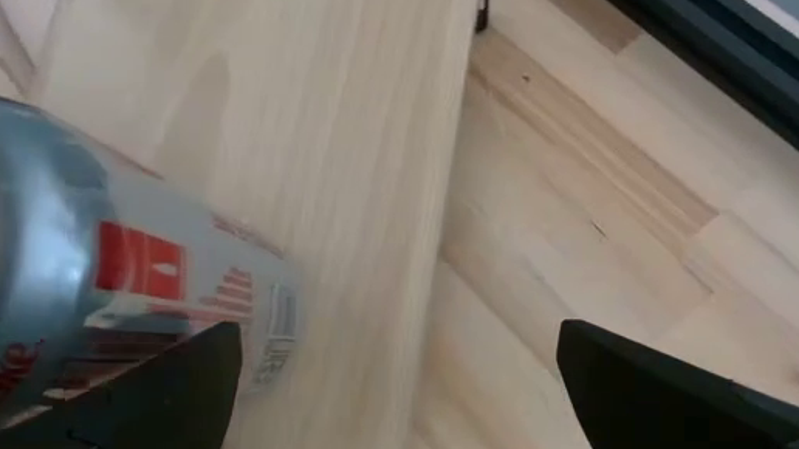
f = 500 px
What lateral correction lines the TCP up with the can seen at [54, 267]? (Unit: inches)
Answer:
In the left-right direction, the can seen at [54, 267] is displaced from the claw by 2.1 inches left.
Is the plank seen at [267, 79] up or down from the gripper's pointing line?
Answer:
For pointing at the plank seen at [267, 79], the required vertical shift in the end effector's frame is up.
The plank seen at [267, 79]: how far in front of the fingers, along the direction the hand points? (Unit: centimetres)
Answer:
The approach-axis offset between the TCP and the plank seen at [267, 79] is 11.9 centimetres.
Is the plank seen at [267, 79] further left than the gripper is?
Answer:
Yes
